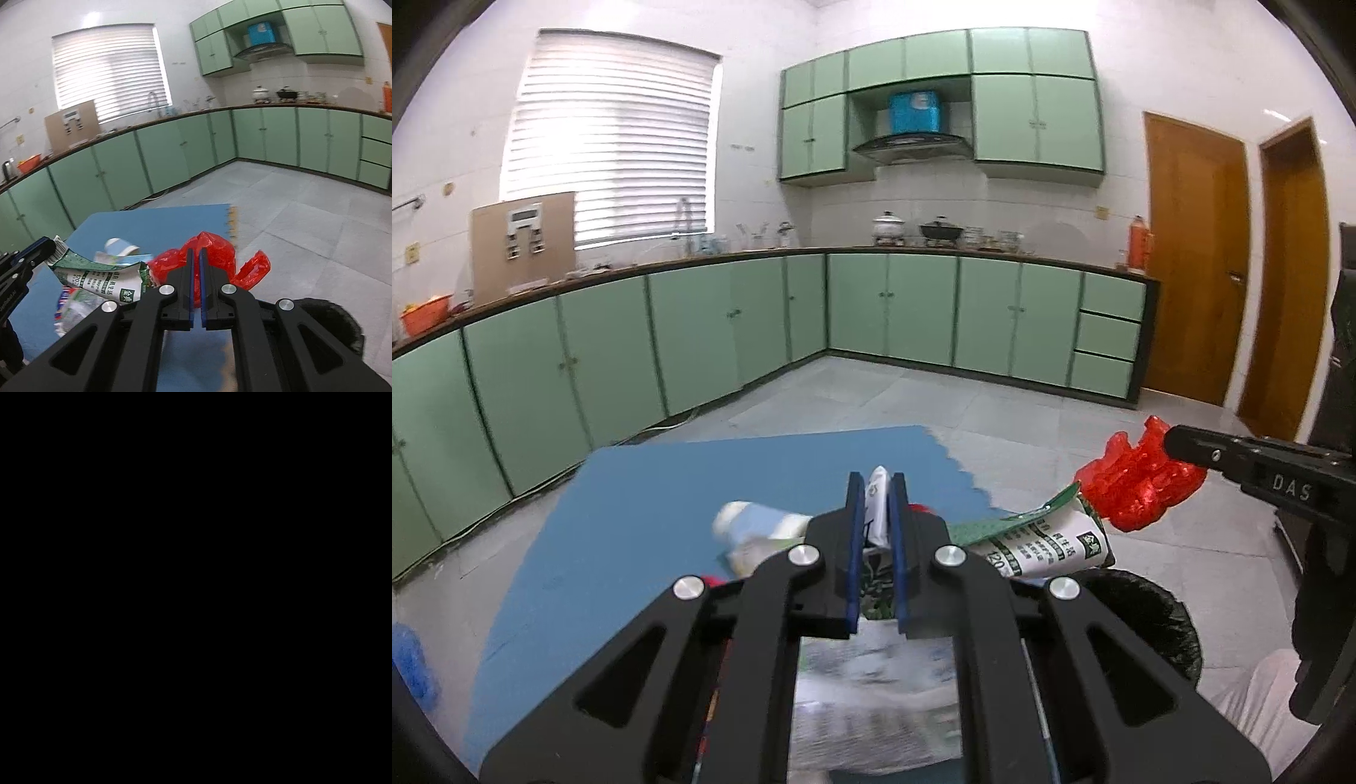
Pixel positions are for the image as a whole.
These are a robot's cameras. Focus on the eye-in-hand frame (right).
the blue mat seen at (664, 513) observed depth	36.6 cm
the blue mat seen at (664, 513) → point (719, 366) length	156.8 cm
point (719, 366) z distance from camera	179.7 cm
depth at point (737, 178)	216.9 cm
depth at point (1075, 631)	5.2 cm
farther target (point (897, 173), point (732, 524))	Point (897, 173)
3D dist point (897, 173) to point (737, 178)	121.8 cm
